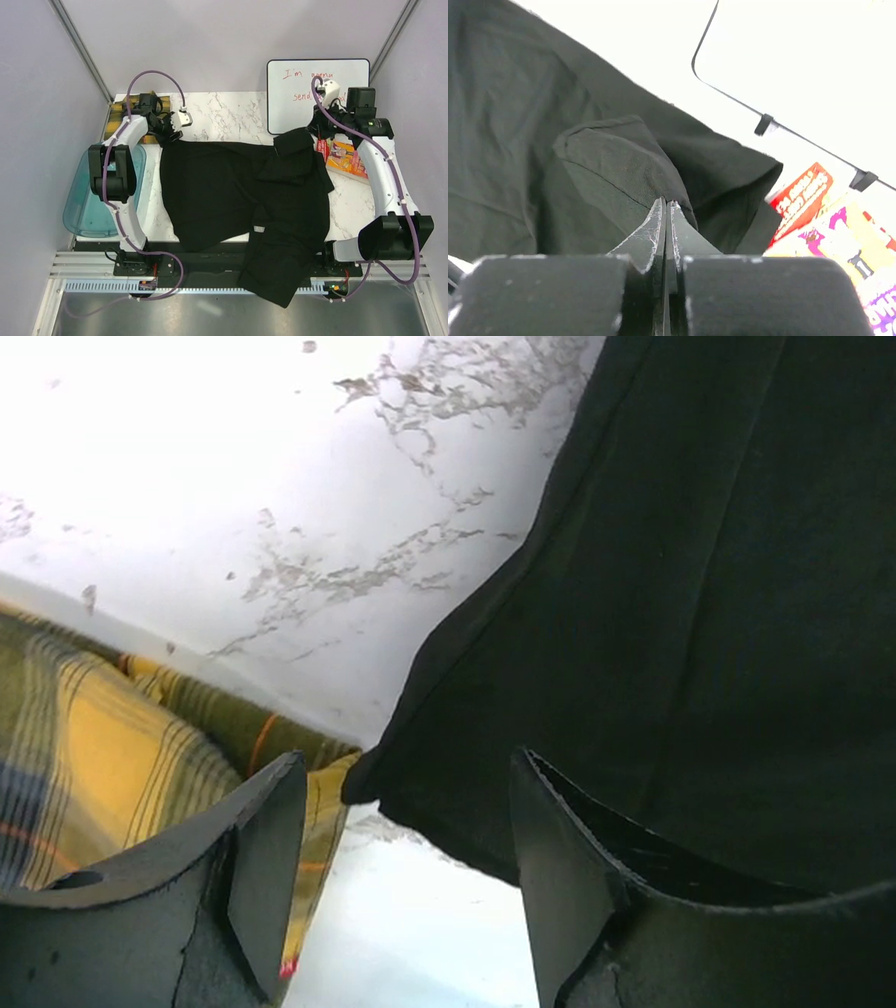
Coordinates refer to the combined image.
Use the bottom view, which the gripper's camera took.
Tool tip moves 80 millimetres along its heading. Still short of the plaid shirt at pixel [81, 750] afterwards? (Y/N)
N
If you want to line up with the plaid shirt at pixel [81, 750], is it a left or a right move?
left
